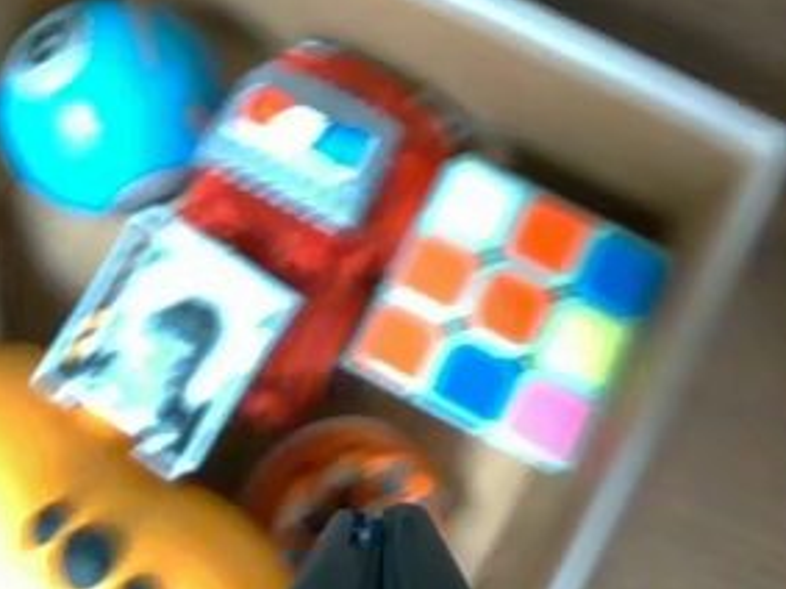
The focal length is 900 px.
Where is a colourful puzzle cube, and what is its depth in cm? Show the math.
Location: (523, 287)
Edge pixels: (452, 424), (566, 201)
Apparent span = √((566 - 452)² + (424 - 201)²) = 250 px
Actual span ≈ 5.7 cm
Distance = focal length · actual span / apparent span = 900 · 5.7 / 250 = 20.5 cm
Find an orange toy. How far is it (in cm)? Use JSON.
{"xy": [79, 582], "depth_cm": 17.8}
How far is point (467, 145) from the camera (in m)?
0.235
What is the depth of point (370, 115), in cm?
21.1
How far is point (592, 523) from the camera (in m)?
0.159
